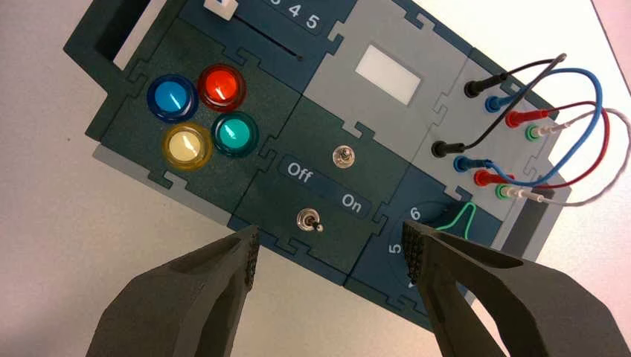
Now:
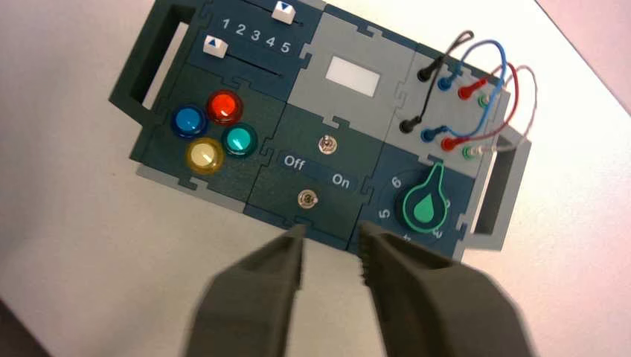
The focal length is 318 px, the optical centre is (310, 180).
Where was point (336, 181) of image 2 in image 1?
[346, 203]
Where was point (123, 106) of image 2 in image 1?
[83, 62]
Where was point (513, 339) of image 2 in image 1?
on the gripper
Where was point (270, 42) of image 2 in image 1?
[294, 11]
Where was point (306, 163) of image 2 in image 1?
[314, 175]
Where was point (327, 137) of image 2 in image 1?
[344, 147]
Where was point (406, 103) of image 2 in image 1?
[445, 120]
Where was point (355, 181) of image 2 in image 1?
[368, 205]
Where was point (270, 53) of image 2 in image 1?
[291, 25]
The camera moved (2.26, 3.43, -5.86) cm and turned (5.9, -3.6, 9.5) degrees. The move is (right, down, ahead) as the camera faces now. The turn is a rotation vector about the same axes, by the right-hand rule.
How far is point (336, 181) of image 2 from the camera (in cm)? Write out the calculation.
Same point in image 1: (346, 203)
Lens distortion: small
Without the rotation = (346, 203) rotated by (-5.9, 3.6, -9.5) degrees = (373, 228)
Parallax in y = 228 - 181 = 47 px
Pixels from centre = 228 - 180 = 48 px
Depth = (focal length * move down - pixels from centre * move ahead) / parallax = (318 * 3.43 - 48 * (-5.86)) / 47 = (1090.74 - (-281.28)) / 47 = 1372.02 / 47 = 29.2 cm
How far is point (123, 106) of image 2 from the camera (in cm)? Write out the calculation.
Same point in image 1: (83, 62)
Lens distortion: small
Without the rotation = (83, 62) rotated by (-5.9, 3.6, -9.5) degrees = (105, 136)
Parallax in y = 136 - 106 = 30 px
Pixels from centre = 136 - 180 = -44 px
Depth = (focal length * move down - pixels from centre * move ahead) / parallax = (318 * 3.43 - (-44) * (-5.86)) / 30 = (1090.74 - 257.84) / 30 = 832.9 / 30 = 27.8 cm
